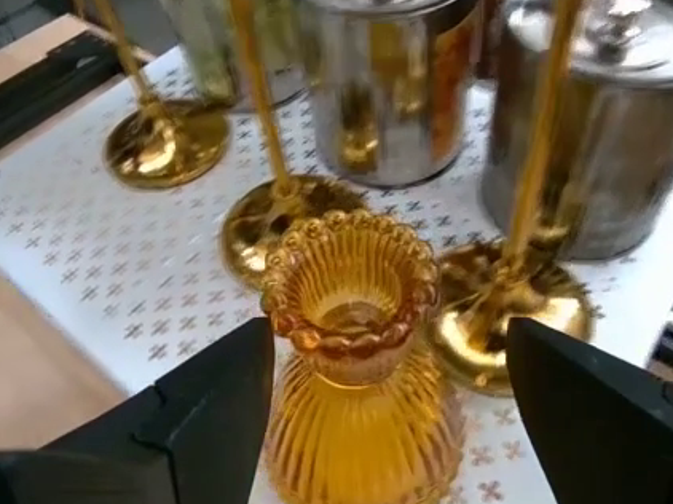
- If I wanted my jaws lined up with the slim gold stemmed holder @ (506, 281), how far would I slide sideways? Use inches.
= right by 1.7
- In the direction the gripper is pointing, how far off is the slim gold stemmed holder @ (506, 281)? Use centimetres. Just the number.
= 7.1
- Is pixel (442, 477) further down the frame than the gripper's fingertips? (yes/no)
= yes
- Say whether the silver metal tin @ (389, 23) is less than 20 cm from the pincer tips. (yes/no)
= yes
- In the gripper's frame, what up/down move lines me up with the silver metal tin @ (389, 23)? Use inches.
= up by 2.6
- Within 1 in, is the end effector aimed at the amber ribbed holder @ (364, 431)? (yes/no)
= no
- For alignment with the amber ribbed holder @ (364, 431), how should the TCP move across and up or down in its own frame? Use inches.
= left by 0.3, then down by 1.6
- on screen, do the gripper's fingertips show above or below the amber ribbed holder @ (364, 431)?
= above
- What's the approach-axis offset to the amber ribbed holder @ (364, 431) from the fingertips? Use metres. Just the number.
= 0.017
